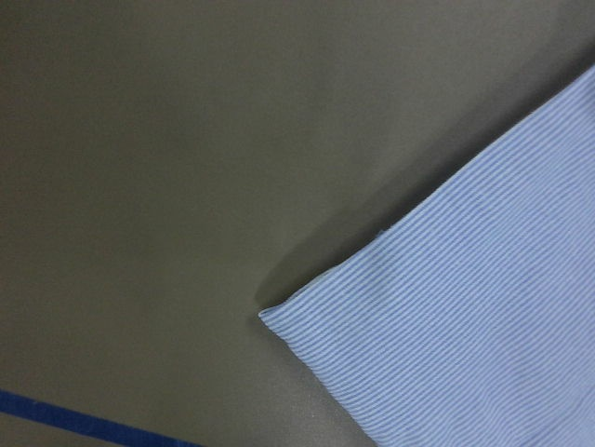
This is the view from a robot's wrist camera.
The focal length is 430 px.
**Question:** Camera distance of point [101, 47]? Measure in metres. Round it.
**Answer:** 0.17 m

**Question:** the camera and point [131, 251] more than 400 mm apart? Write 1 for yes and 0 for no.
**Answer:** 0

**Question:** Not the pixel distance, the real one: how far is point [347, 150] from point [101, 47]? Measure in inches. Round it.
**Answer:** 4 in

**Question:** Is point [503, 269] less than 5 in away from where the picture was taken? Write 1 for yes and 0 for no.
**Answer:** 0

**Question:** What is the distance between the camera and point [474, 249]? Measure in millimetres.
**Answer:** 191 mm

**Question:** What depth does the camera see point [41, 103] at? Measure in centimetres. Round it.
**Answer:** 17 cm

